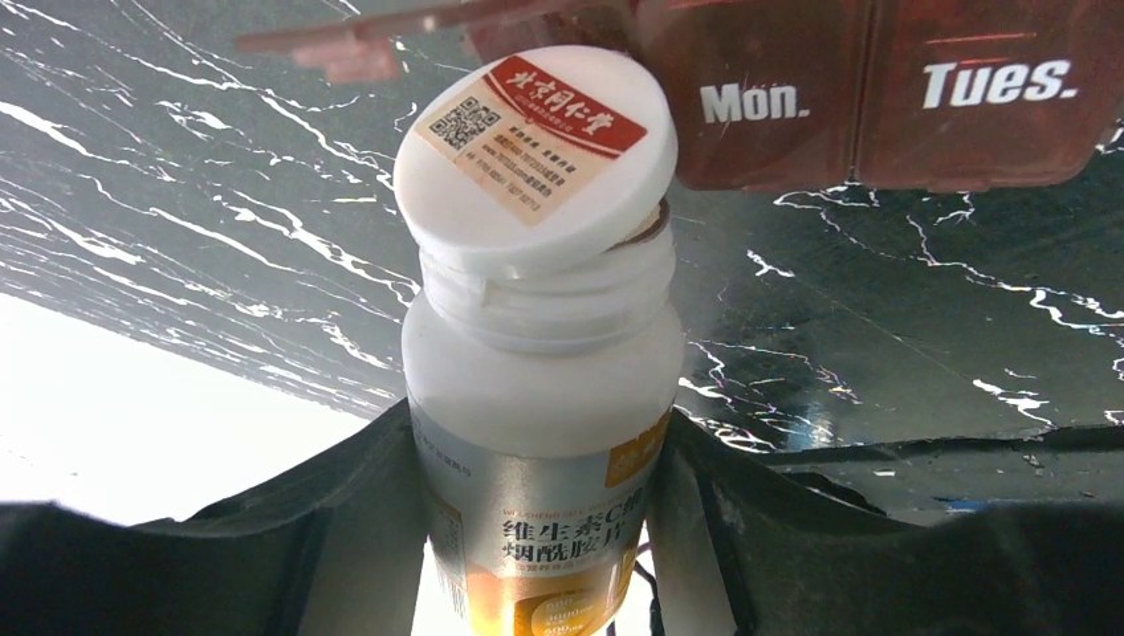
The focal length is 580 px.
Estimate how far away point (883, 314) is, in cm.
16.2
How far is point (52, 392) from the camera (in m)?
0.504
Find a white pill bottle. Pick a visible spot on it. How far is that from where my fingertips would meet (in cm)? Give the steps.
Where the fingertips would meet: at (542, 391), depth ≈ 14.9 cm
White pill bottle: at (544, 358), depth ≈ 8.4 cm
Forward = object depth - fingertip depth = 8.4 - 14.9 = -6.5 cm
Right of the fingertips ≈ 0.1 cm
Down from the fingertips ≈ -1.3 cm
Distance = √(forward² + right² + down²) = √((-6.5)² + 0.1² + (-1.3)²) = 6.6 cm
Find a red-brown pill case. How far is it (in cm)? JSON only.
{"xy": [875, 93], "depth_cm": 7.7}
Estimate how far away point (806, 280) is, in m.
0.157
